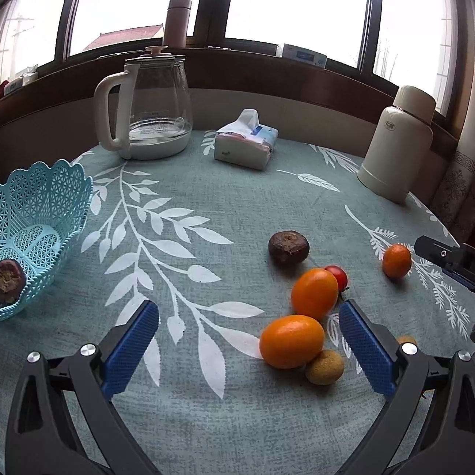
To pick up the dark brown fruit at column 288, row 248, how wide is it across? I'd estimate 3.9 cm.
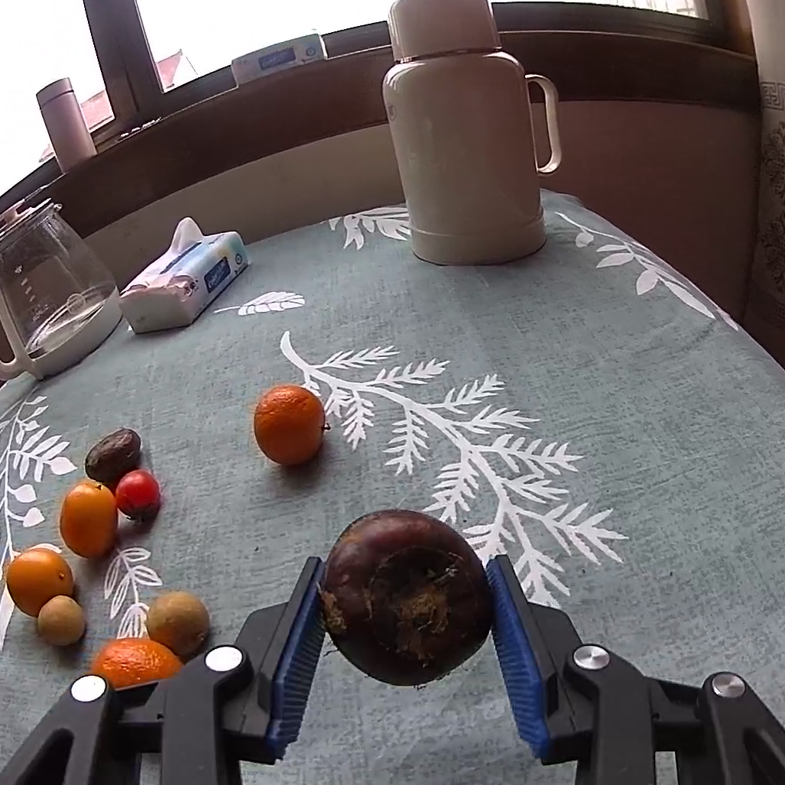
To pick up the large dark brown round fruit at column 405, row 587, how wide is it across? I'd estimate 3.8 cm.
